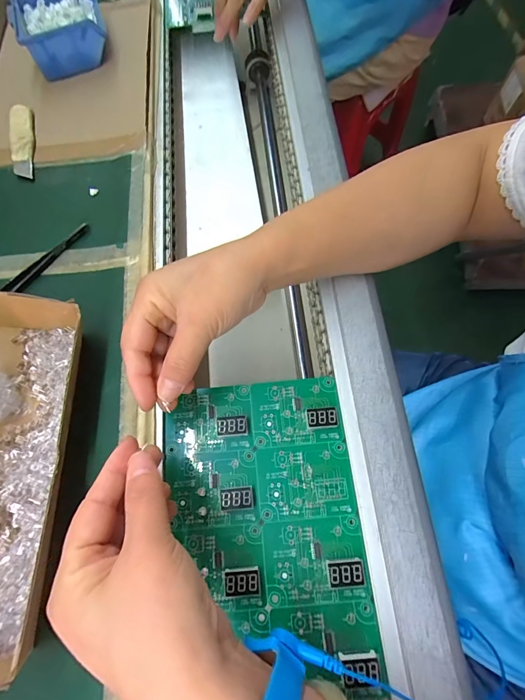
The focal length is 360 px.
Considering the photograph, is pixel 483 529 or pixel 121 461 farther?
pixel 483 529

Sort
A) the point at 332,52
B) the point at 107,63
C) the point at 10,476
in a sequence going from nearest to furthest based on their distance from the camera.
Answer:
the point at 10,476 < the point at 107,63 < the point at 332,52

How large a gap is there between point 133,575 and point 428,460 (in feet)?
1.05

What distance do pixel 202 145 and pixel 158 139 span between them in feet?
0.29

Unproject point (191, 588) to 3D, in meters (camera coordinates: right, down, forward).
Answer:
(-0.033, 0.110, 0.164)

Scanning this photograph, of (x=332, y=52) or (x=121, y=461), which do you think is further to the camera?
(x=332, y=52)

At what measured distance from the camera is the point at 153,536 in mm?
169

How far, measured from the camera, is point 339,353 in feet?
0.96

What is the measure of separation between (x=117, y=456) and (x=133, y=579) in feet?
0.23

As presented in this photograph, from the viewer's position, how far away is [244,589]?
23.5cm

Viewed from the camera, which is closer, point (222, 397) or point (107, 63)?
point (222, 397)

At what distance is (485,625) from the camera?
0.32 m

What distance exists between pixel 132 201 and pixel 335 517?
33.3 centimetres

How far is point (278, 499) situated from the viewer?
10.35 inches

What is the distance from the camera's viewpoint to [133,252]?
0.32 m

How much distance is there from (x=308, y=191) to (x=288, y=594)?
0.35 meters

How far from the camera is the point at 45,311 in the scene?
0.874 feet

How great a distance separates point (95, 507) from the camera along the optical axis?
18.8 cm

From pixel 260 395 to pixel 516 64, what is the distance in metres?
1.26

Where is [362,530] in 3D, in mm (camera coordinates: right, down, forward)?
(70, 126, 252)

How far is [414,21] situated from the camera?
0.69m

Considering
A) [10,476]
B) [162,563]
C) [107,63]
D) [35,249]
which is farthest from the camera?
[107,63]

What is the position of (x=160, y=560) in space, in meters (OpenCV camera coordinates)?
(-0.047, 0.096, 0.163)
